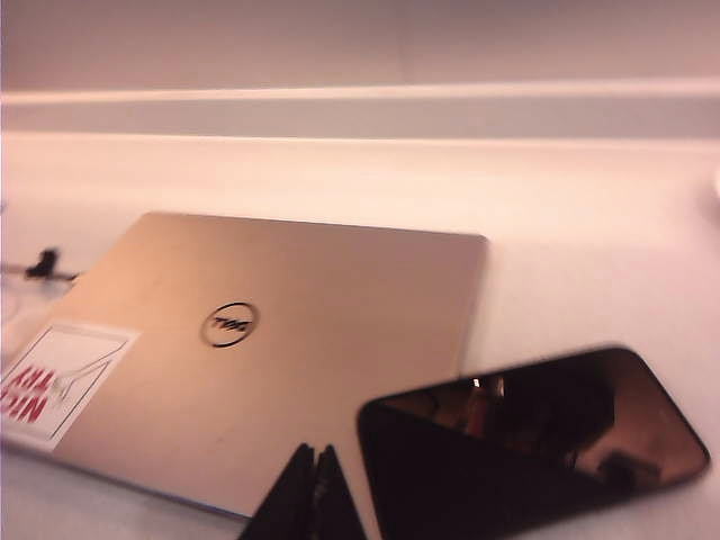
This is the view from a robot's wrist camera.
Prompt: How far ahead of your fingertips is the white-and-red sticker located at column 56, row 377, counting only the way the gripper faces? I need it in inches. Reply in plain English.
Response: The white-and-red sticker located at column 56, row 377: 7.7 inches.

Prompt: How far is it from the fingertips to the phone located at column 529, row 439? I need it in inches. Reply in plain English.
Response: About 8.0 inches from the phone located at column 529, row 439.

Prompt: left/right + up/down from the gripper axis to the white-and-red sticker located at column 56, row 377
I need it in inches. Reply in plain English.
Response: It's 8.2 inches to the left and 6.6 inches down in the gripper's frame.

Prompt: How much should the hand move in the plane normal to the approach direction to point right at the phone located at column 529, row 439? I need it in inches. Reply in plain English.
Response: The alignment correction needed for the phone located at column 529, row 439 in gripper coordinates is 3.6 inches to the right and 5.3 inches down.

